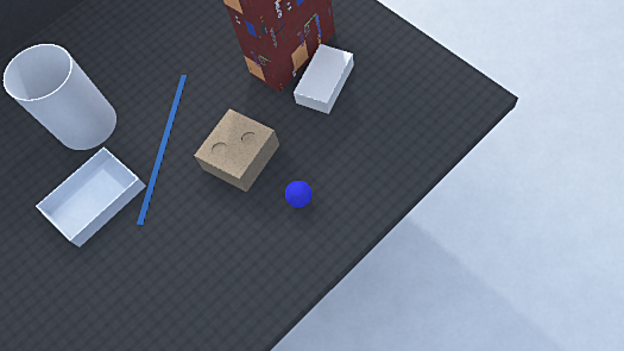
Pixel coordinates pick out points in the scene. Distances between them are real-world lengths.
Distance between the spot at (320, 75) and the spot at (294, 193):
23.1 centimeters
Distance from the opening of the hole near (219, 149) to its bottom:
0.4 centimeters
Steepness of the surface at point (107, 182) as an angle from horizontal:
0 deg
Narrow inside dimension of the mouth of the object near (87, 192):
8.9 centimeters
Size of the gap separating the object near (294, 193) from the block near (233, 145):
6.5 centimeters
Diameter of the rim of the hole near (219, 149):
2.7 centimeters
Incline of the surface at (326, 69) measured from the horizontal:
0 deg
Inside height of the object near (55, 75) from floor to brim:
14.2 centimeters
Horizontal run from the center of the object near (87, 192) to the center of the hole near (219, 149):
22.6 centimeters
